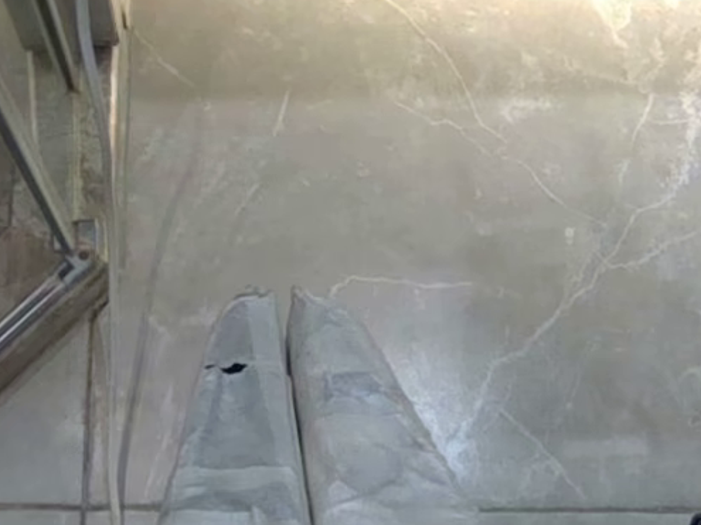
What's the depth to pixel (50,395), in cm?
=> 61.9 cm
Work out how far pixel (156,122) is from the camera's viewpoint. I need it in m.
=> 0.700 m
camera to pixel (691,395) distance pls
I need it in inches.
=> 26.4 in
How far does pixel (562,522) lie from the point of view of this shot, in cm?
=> 63.3 cm
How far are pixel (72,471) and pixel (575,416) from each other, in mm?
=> 347 mm
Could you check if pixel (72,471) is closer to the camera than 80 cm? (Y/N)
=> Y
